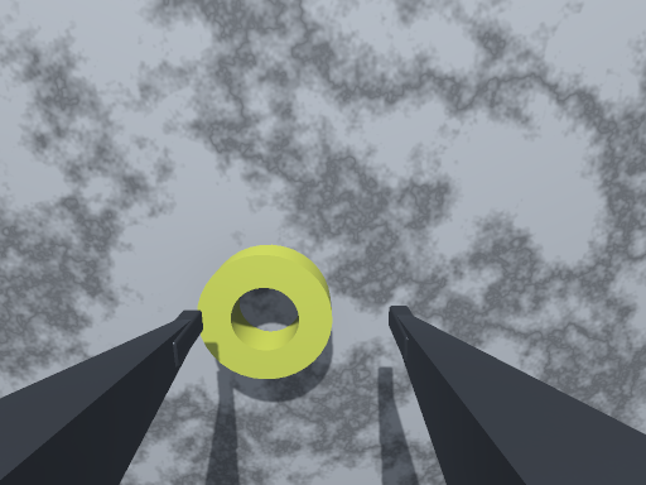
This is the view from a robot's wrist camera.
(1) How far away from the viewer does the spot at pixel <144, 171> sit? Answer in a sentence.
Solution: The spot at pixel <144, 171> sits about 16.4 cm away.
(2) Where along the depth axis is the spot at pixel <70, 72>, counting from the camera? Tell me briefly.
Solution: Roughly 15.4 cm from the viewpoint.
(3) If I'm looking through this camera, how far away is the spot at pixel <96, 195>? Answer in a sentence.
Solution: The depth is 16.6 cm.
(4) Give me the depth of the spot at pixel <202, 349>. Answer in a sentence.
Solution: Its depth is about 18.7 cm.
